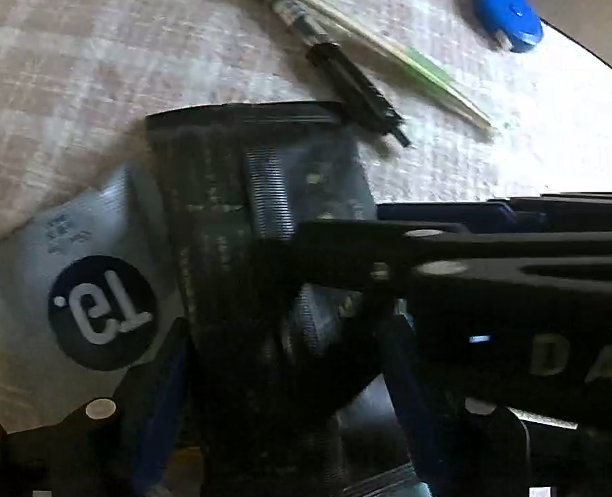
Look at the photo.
hey which is further back, the spot at (x=418, y=82) or the spot at (x=115, y=483)
spot at (x=418, y=82)
Check which of the black pouch seen at (x=271, y=272) and the spot at (x=588, y=83) is farther from the camera.
spot at (x=588, y=83)
From the camera, how far is the grey sachet seen at (x=81, y=272) (centimeters)? Leave out the unit.
13.0
Need the farther of the spot at (x=225, y=495) and the checked worktop seen at (x=40, y=41) from the camera.
checked worktop seen at (x=40, y=41)
Is the spot at (x=366, y=50) more remote from the camera than the spot at (x=166, y=389)?
yes
So how far away from us is the spot at (x=227, y=449) in this picture (centimeters)? Leave out the unit.
11.1
Estimate how far the grey sachet seen at (x=81, y=272) lies from the black pouch seen at (x=271, y=272) in the physical scene. [centimeters] Leave out the unit.
6.7
